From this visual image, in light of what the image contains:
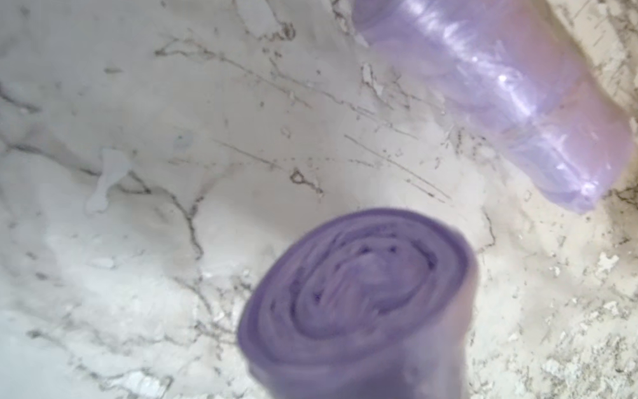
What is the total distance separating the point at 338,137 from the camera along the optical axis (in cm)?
12.7

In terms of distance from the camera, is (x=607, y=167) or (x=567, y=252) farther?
(x=567, y=252)

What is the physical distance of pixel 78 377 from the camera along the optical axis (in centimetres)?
12.8

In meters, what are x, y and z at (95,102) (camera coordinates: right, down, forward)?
(-0.050, -0.022, 0.107)

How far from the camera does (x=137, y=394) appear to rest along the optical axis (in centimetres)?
13.5

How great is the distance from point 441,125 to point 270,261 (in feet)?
0.222

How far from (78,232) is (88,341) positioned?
0.029 metres

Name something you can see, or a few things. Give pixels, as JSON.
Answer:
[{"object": "lilac roll", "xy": [360, 305]}]

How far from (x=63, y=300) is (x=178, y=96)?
56 millimetres

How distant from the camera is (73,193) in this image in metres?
0.112

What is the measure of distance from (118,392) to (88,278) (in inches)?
1.33

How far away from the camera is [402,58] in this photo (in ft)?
0.328

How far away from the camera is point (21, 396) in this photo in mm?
125

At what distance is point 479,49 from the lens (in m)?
0.096

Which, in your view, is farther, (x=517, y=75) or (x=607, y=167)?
(x=607, y=167)

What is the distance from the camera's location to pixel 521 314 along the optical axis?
6.95 inches

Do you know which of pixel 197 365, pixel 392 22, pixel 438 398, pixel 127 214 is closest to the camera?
pixel 438 398

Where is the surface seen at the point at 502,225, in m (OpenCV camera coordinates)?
(0.072, 0.009, 0.158)
